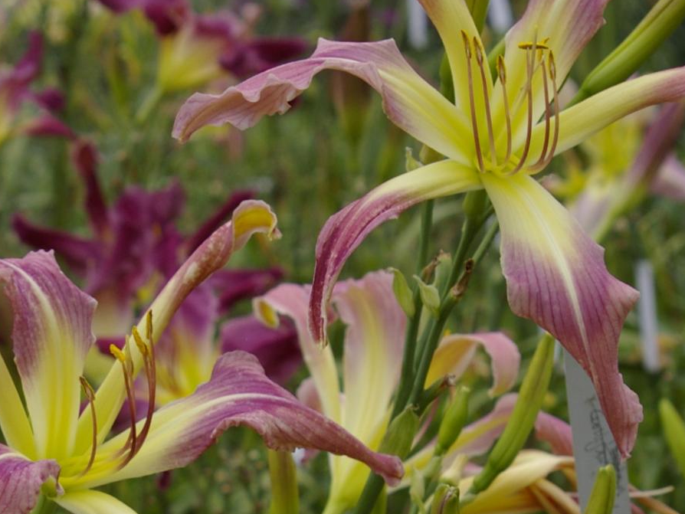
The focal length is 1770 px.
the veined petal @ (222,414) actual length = 10.0 cm
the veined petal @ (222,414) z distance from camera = 53.4 cm
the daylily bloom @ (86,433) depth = 56.8 cm
